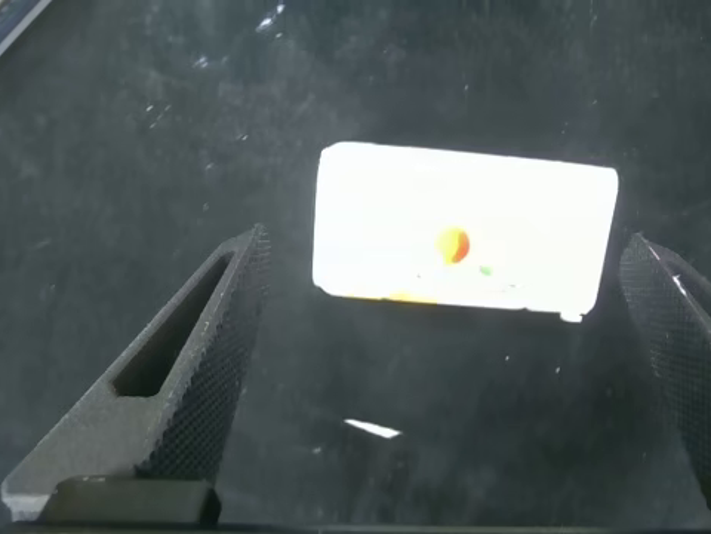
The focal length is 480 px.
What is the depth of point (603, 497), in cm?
20.1
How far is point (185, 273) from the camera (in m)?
0.17
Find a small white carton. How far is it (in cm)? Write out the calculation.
Position in the image: (465, 227)
Endpoints: (314, 214), (607, 245)
Size in the image = √((607 − 314)² + (245 − 214)²) = 295 px
Real size ≈ 7.9 cm
Depth = focal length × real size ÷ size in the image = 480 × 7.9 ÷ 295 = 12.9 cm
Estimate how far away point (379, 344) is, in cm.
17.9
